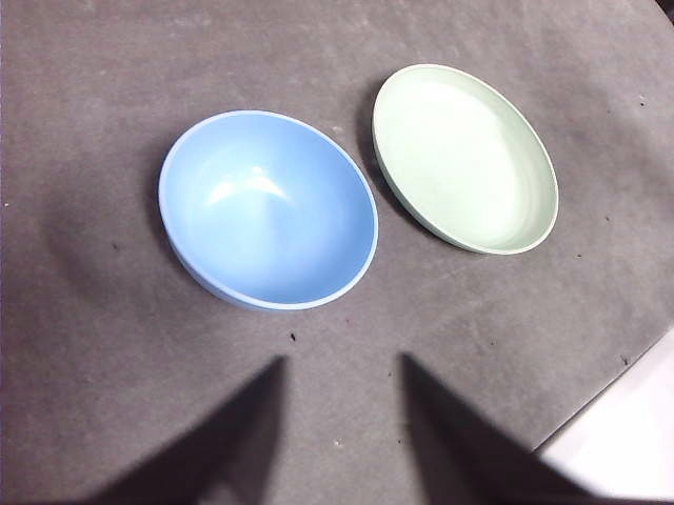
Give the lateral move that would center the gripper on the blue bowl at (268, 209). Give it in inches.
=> Close to 2.2 in to the left.
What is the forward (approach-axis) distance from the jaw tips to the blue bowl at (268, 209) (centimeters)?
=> 22.6 cm forward.
